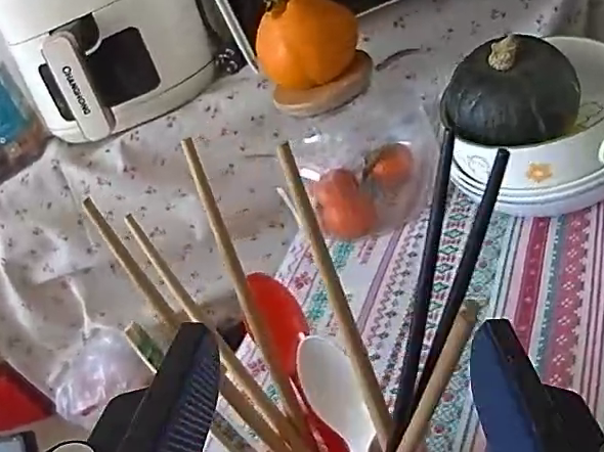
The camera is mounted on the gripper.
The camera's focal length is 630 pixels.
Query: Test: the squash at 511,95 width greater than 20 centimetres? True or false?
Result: False.
